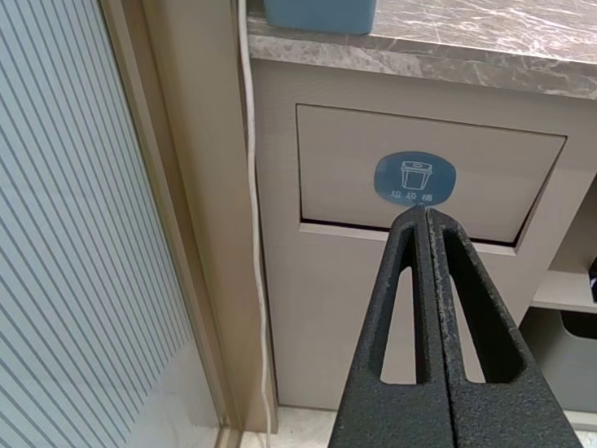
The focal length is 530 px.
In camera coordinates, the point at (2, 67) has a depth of 35.3 centimeters.
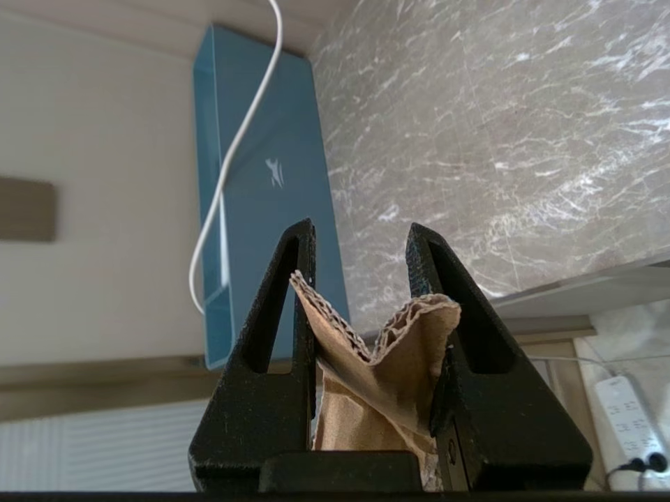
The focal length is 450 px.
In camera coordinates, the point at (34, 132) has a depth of 68.1 centimeters.
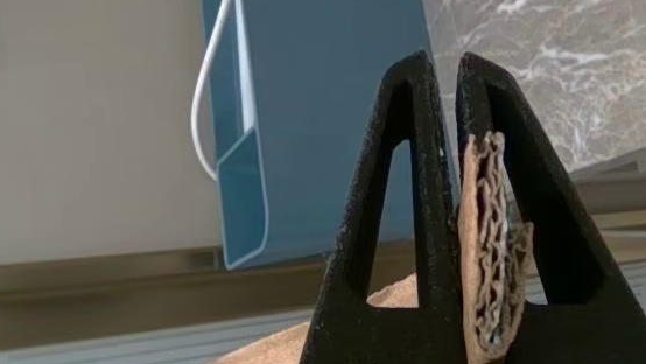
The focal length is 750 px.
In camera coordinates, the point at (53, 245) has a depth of 69.2 centimeters.
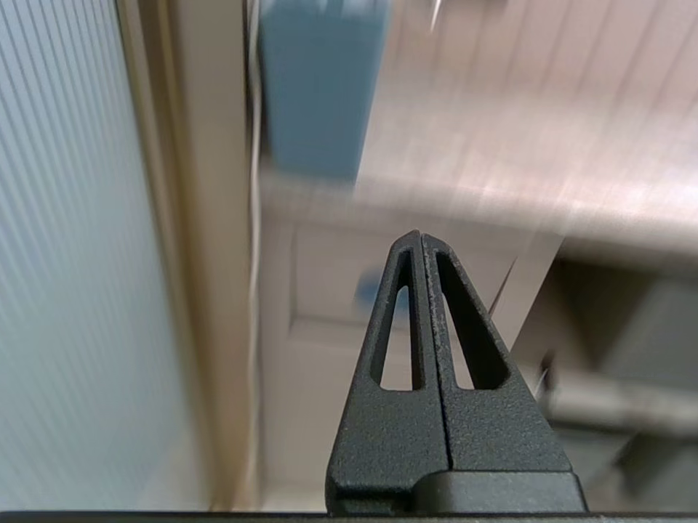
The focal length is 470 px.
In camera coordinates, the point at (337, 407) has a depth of 93.4 centimeters.
